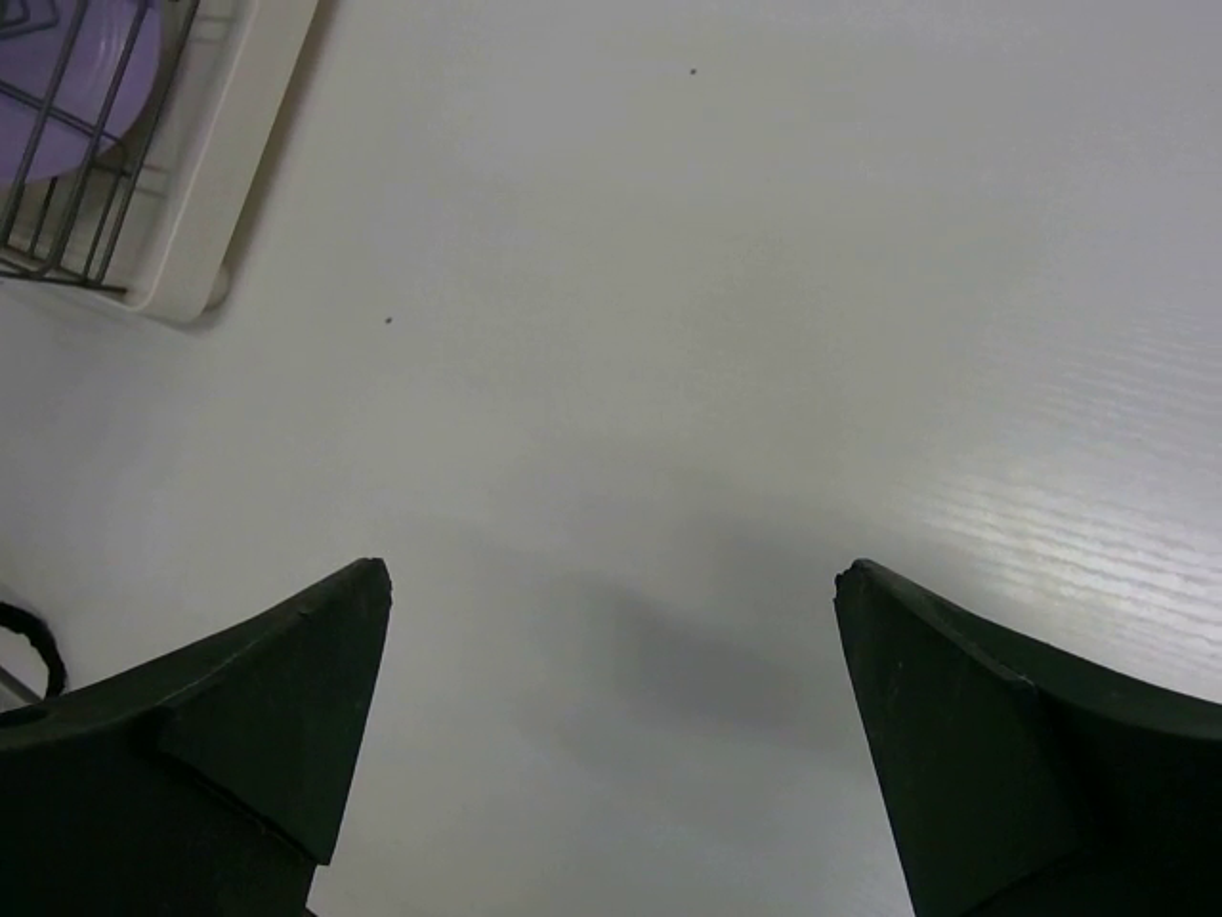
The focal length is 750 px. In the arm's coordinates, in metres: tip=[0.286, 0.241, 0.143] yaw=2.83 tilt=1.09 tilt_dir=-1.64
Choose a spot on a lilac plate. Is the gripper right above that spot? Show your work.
Lilac plate: pixel (96, 39)
Going straight down, the gripper lands at: (782, 589)
Gap right in the image ~ -0.329 m
Gap up in the image ~ 0.288 m
Image right, in the arm's axes = (cos(yaw), sin(yaw)) = (cos(2.83), sin(2.83)) = (-0.952, 0.307)
Image up, in the arm's axes = (-sin(yaw), cos(yaw)) = (-0.307, -0.952)
Move = gap right * image right + gap up * image up = -0.329 * (-0.952, 0.307) + 0.288 * (-0.307, -0.952) = (0.225, -0.375) m
New position = tip + move = (0.286, 0.241) + (0.225, -0.375) = (0.511, -0.134) m
Distance to move = sqrt(0.225**2 + (-0.375)**2) = 0.437 m
Lined up (within 0.02 m)? 0.437 >= 0.02, so no
